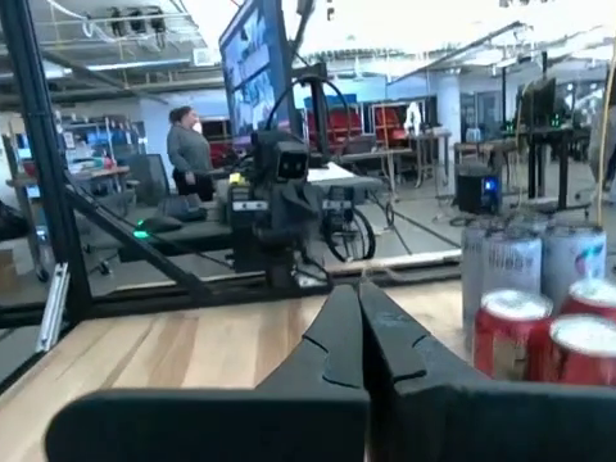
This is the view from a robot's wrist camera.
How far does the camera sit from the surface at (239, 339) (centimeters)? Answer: 61.8 cm
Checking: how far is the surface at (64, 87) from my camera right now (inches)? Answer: 198.9 in
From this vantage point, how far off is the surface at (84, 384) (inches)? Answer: 20.9 in
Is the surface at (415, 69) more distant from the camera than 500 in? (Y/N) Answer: N
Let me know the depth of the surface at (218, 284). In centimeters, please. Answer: 83.6 cm
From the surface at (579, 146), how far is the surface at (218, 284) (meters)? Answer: 5.140 m
